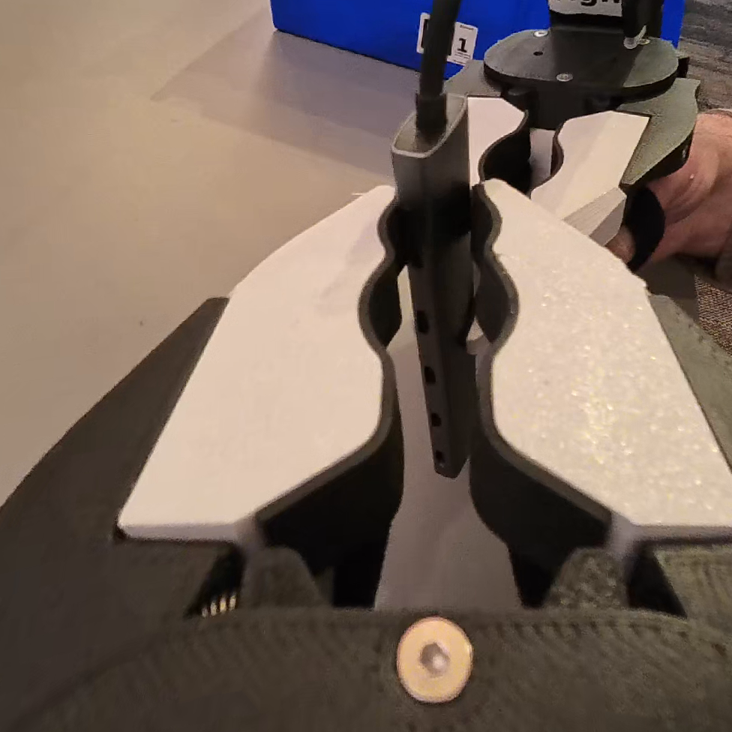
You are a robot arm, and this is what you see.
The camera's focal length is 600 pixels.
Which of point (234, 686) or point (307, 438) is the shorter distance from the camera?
Point (234, 686).

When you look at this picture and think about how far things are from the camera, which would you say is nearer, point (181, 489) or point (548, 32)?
Point (181, 489).

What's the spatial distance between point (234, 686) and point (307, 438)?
~27 mm.

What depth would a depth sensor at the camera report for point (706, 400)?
~74 mm.

